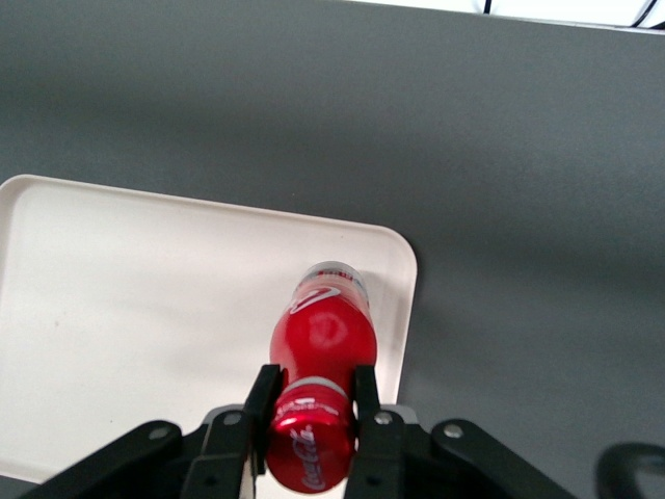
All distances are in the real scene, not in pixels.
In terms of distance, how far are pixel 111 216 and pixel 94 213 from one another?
1.7cm

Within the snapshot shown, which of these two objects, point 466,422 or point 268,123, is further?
point 268,123

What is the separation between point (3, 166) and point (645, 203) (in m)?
0.551

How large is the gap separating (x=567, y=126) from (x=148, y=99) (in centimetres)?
35.3

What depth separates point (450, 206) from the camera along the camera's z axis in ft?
1.069

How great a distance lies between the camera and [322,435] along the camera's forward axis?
0.376ft

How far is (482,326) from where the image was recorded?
0.324 metres

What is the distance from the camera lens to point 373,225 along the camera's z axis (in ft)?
1.076

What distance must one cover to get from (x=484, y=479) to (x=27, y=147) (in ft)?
1.443

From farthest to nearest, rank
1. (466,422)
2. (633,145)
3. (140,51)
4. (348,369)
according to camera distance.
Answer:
(140,51), (633,145), (348,369), (466,422)

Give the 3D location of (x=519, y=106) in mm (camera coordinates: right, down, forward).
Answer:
(146, -116, 320)

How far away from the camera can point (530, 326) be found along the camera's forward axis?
32.1 centimetres

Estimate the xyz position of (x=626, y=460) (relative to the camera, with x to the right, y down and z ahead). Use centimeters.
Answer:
(22.8, 16.6, 31.4)

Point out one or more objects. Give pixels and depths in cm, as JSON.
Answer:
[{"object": "tray", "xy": [134, 313], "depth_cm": 35.0}, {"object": "bottle", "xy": [321, 344], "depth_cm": 15.8}]

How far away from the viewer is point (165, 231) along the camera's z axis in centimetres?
34.8

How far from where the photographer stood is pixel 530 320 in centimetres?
32.1

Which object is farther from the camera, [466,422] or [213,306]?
[213,306]

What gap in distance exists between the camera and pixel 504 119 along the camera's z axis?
32.1 cm
